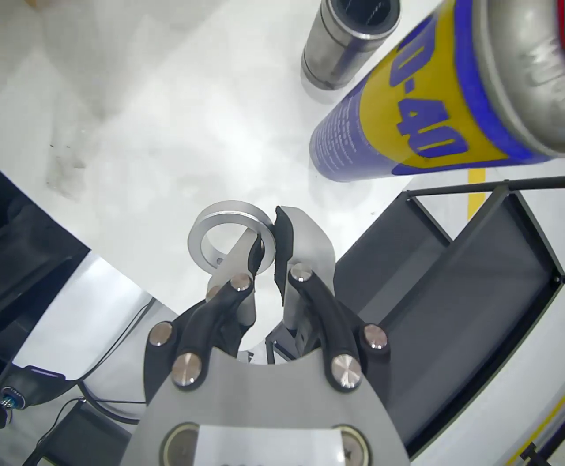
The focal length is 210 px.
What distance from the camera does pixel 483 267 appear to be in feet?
1.51

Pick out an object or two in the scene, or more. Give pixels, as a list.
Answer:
- flat metal ring (220, 221)

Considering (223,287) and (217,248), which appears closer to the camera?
(223,287)

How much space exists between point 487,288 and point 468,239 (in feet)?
0.49

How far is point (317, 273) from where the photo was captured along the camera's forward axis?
0.314ft

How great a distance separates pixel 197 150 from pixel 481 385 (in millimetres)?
799

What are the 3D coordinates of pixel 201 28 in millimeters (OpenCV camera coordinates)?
(-66, -175, 177)

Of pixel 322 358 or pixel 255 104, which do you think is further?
pixel 255 104

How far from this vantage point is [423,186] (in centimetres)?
82.4

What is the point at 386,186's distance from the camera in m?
0.21

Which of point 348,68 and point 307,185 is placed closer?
point 348,68

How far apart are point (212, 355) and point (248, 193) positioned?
156mm

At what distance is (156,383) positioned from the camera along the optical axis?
0.197 feet

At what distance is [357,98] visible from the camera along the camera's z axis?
0.11m

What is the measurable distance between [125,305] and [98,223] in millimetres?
376

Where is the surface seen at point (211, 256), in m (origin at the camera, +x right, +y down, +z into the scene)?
(-0.043, 0.021, 0.142)

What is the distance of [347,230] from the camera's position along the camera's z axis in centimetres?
21.4

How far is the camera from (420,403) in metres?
0.49
